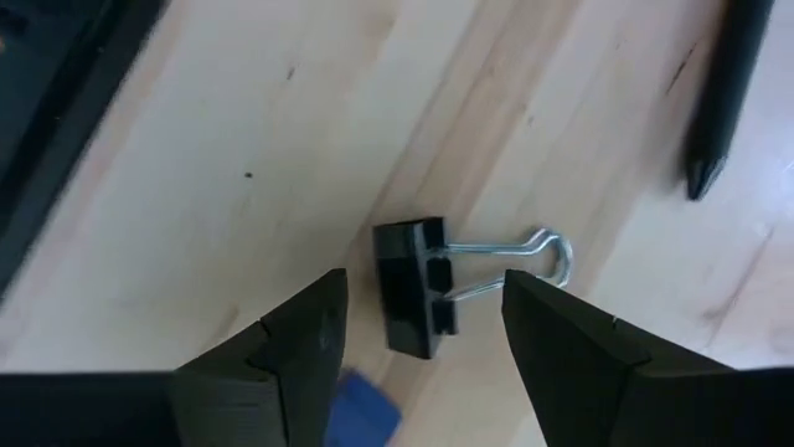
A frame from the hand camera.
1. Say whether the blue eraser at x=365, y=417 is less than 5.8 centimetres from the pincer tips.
Yes
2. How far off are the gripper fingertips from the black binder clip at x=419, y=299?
0.3 inches
